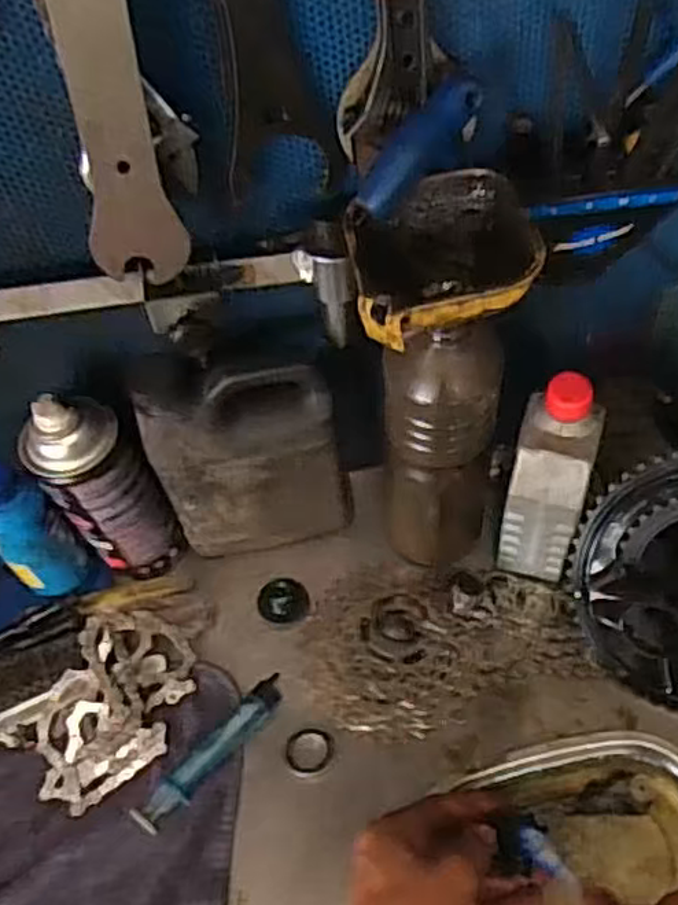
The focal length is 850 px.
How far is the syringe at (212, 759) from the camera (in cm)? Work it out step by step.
Opposite edges: (279, 686), (139, 826)
Real size ~ 13.9 cm
Size in the image = sqrt((279 - 139)**2 + (826 - 686)**2) = 198 px
Distance from the camera = focal length * real size / size in the image = 850 * 13.9 / 198 = 59.7 cm
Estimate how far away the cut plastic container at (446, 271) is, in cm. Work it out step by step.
Opposite edges: (356, 310), (542, 237)
Real size ~ 10.6 cm
Size in the image = sqrt((542 - 356)**2 + (310 - 237)**2) = 200 px
Distance from the camera = focal length * real size / size in the image = 850 * 10.6 / 200 = 45.0 cm
